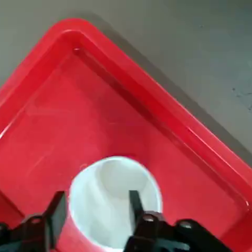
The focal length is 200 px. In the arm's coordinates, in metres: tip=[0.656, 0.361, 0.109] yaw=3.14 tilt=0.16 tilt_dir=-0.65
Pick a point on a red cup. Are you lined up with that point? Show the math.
Red cup: pixel (109, 175)
Where the gripper would land: (109, 178)
Error right in the image ≈ 0.001 m
Error up in the image ≈ 0.003 m
Image right, in the arm's axes = (cos(yaw), sin(yaw)) = (cos(3.14), sin(3.14)) = (-1.000, 0.002)
Image up, in the arm's axes = (-sin(yaw), cos(yaw)) = (-0.002, -1.000)
Move = error right * image right + error up * image up = 0.001 * (-1.000, 0.002) + 0.003 * (-0.002, -1.000) = (-0.001, -0.003) m
Target = tip + move = (0.656, 0.361) + (-0.001, -0.003) = (0.655, 0.358) m
Distance to move = sqrt((-0.001)^2 + (-0.003)^2) = 0.003 m
Lined up (within 0.02 m)? 0.003 < 0.02, so yes
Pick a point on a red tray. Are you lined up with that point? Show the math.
Red tray: pixel (51, 126)
Where the gripper would land: (109, 178)
Error right in the image ≈ -0.078 m
Error up in the image ≈ 0.054 m
Image right, in the arm's axes = (cos(yaw), sin(yaw)) = (cos(3.14), sin(3.14)) = (-1.000, 0.002)
Image up, in the arm's axes = (-sin(yaw), cos(yaw)) = (-0.002, -1.000)
Move = error right * image right + error up * image up = -0.078 * (-1.000, 0.002) + 0.054 * (-0.002, -1.000) = (0.078, -0.054) m
Target = tip + move = (0.656, 0.361) + (0.078, -0.054) = (0.734, 0.307) m
Distance to move = sqrt(0.078^2 + (-0.054)^2) = 0.095 m
Lined up (within 0.02 m)? 0.095 >= 0.02, so no
